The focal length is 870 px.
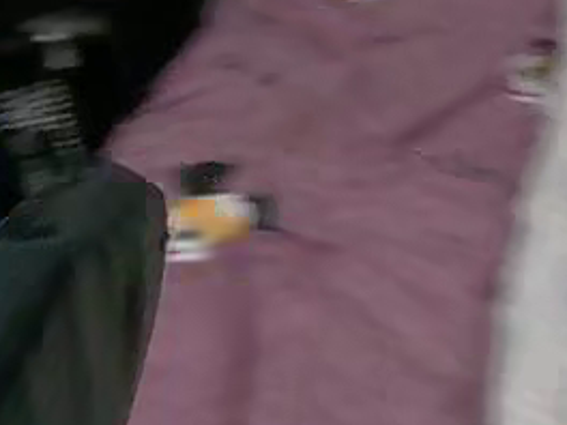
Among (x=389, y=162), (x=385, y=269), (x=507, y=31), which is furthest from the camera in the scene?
(x=507, y=31)

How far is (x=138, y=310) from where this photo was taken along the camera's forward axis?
95mm

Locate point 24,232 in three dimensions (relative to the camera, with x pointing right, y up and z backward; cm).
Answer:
(-2.2, -0.2, -7.9)

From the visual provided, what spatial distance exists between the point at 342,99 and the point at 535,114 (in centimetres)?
18.3

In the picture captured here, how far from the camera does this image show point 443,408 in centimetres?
50.8

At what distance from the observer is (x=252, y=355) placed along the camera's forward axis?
58.6cm

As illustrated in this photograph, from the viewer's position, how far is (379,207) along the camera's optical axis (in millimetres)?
670

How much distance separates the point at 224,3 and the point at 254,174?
38.6 cm

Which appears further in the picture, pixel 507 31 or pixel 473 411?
pixel 507 31

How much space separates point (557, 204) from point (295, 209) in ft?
0.680

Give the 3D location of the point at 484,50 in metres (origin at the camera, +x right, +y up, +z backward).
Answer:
(0.199, 0.161, -0.842)

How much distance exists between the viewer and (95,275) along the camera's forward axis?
0.261 feet

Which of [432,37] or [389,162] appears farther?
[432,37]

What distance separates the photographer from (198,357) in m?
0.600

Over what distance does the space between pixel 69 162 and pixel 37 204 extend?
1.238 metres

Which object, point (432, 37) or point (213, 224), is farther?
point (432, 37)

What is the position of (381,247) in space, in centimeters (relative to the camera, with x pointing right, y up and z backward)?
(7.2, -2.5, -63.0)

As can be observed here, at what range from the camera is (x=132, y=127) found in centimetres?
90.1

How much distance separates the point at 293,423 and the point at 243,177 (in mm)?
297

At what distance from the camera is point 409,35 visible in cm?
90.2

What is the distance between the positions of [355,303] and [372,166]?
0.162 metres

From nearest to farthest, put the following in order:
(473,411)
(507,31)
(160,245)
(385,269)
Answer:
(160,245) < (473,411) < (385,269) < (507,31)

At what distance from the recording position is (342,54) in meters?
0.900
